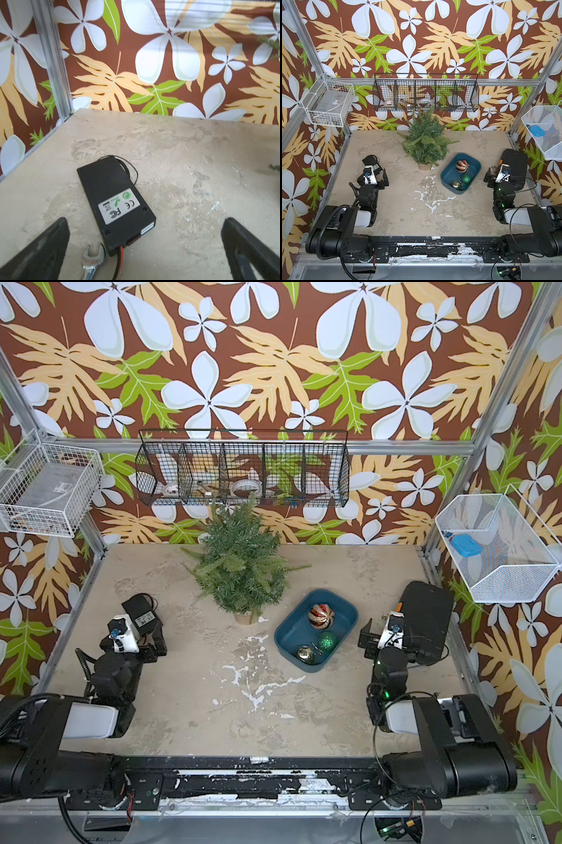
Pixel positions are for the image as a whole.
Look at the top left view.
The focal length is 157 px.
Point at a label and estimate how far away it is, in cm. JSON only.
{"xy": [119, 206], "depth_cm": 21.4}
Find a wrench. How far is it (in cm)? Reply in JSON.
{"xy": [92, 260], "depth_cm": 17.8}
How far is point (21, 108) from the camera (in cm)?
37.0
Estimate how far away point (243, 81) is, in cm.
45.4
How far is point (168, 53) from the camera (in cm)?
43.5
